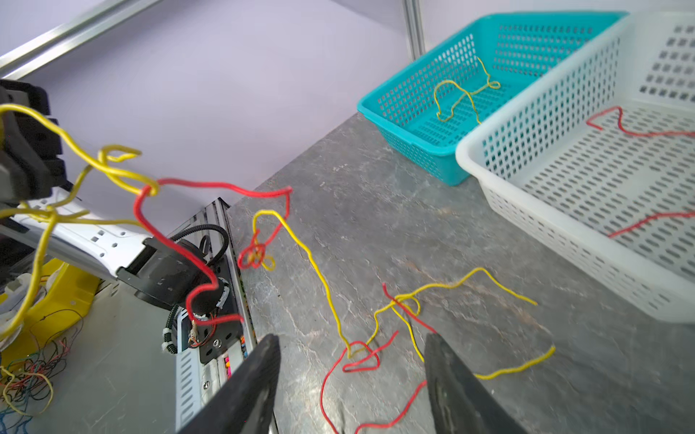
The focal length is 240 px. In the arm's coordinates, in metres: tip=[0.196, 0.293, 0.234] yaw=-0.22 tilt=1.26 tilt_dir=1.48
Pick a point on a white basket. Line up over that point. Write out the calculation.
White basket: at (573, 181)
Spot straight below the gripper: (428, 415)
Error right in the picture ≈ 0.242 m
Error up in the picture ≈ 0.218 m
Picture right, in the arm's axes = (cos(yaw), sin(yaw)) = (cos(-0.22), sin(-0.22)) = (0.976, -0.218)
Picture up, in the arm's axes = (-sin(yaw), cos(yaw)) = (0.218, 0.976)
Move = error right · picture right + error up · picture up = 0.242 · (0.976, -0.218) + 0.218 · (0.218, 0.976) = (0.284, 0.160) m
Goal = tip + move = (0.196, 0.293) + (0.284, 0.160) = (0.480, 0.453) m
Length of the move = √(0.284² + 0.160²) = 0.326 m
Already lined up (within 0.02 m)? 0.326 ≥ 0.02, so no
